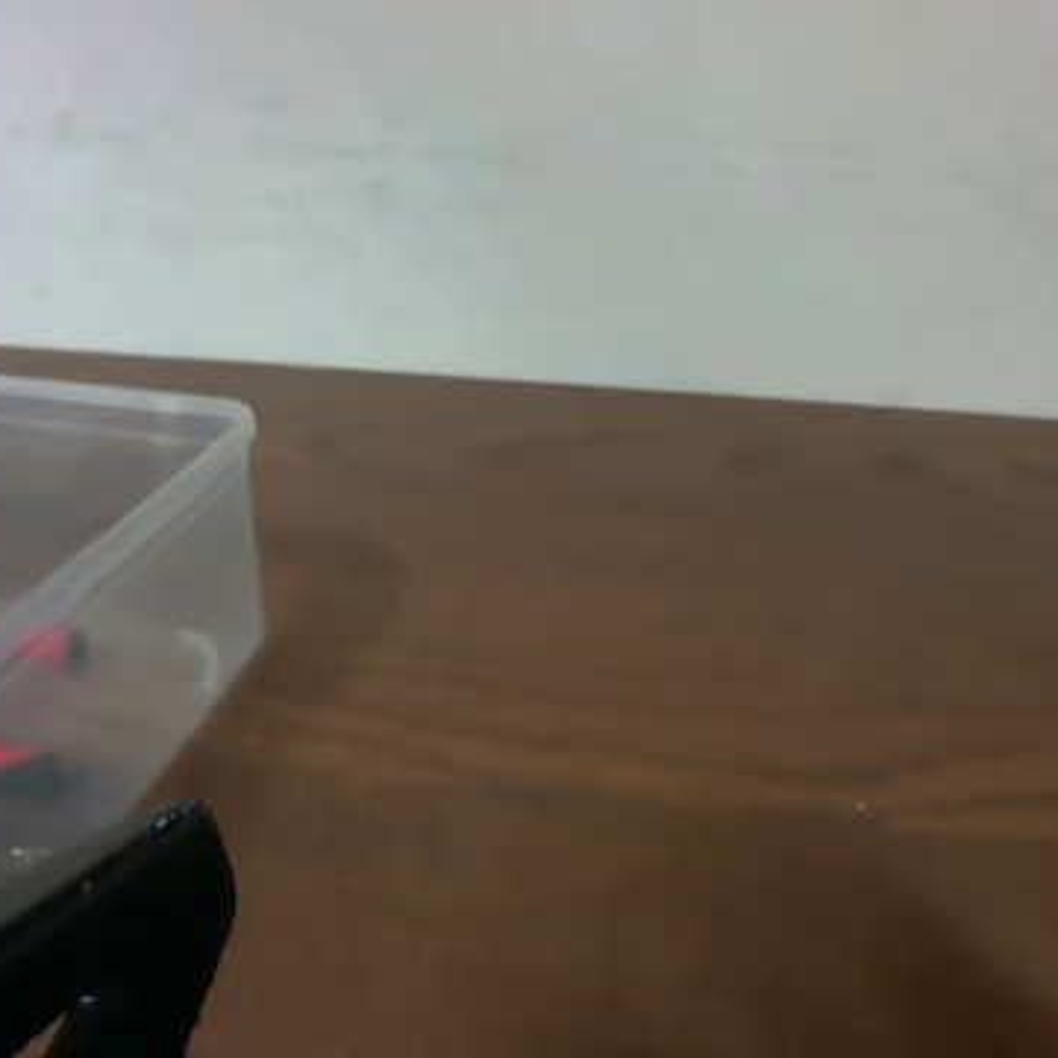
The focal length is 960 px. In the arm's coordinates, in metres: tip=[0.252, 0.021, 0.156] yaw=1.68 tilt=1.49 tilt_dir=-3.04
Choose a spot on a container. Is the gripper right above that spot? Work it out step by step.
Container: at (33, 495)
Going straight down, the gripper lands: below the picture
Offset right in the picture ≈ -0.243 m
Offset up in the picture ≈ 0.262 m
Picture right, in the arm's axes = (cos(yaw), sin(yaw)) = (cos(1.68), sin(1.68)) = (-0.109, 0.994)
Picture up, in the arm's axes = (-sin(yaw), cos(yaw)) = (-0.994, -0.109)
Move = offset right × picture right + offset up × picture up = -0.243 × (-0.109, 0.994) + 0.262 × (-0.994, -0.109) = (-0.234, -0.270) m
New position = tip + move = (0.252, 0.021) + (-0.234, -0.270) = (0.018, -0.249) m
Length of the move = √((-0.234)² + (-0.270)²) = 0.357 m
Lined up (within 0.02 m)? 0.357 ≥ 0.02, so no
